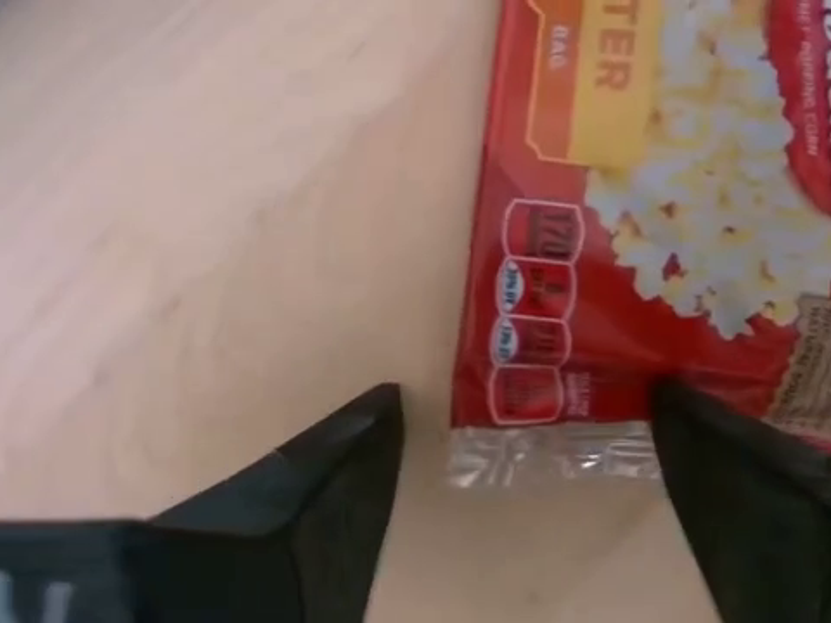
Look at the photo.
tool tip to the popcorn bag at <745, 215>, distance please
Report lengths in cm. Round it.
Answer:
5 cm
